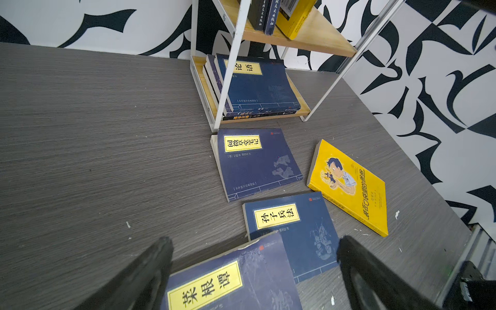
### Fingertips: closer than 30 cm to the navy book @ [231, 281]?
yes

